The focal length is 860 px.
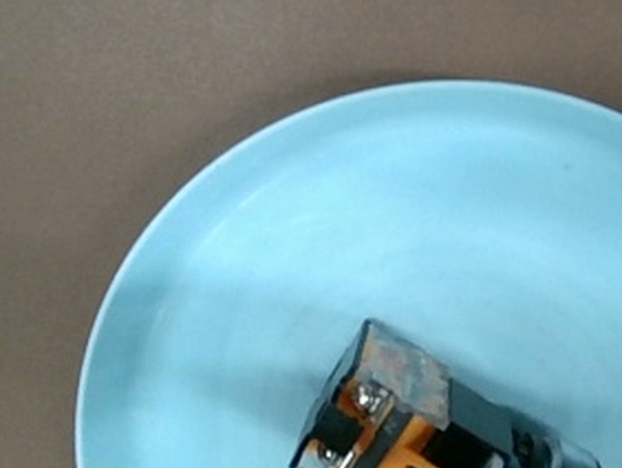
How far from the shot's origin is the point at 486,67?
202mm

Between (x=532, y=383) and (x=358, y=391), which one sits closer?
(x=358, y=391)

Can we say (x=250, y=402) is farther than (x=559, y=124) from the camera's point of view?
Yes

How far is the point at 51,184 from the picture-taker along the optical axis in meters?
0.227

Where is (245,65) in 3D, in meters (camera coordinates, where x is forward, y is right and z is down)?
(0.212, -0.016, -0.042)

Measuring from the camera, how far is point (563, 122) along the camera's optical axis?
189mm

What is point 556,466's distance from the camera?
191 mm

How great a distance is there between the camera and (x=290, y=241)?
0.701 feet

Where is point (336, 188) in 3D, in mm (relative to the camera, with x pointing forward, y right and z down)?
(208, 6, -11)

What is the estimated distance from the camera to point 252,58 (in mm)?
211

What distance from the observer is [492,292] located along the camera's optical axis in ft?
0.686

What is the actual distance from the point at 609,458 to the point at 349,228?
88 mm

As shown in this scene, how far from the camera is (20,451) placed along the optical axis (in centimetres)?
24.4

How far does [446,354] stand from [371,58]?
7.6 cm

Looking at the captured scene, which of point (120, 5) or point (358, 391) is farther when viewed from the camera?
point (120, 5)

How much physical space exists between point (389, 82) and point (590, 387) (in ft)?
0.298

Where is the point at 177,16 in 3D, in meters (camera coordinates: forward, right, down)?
(0.212, -0.032, -0.053)

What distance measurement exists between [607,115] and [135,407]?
137mm

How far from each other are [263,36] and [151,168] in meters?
0.044

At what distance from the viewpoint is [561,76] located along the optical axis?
7.85 inches

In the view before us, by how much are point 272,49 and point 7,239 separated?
0.086m
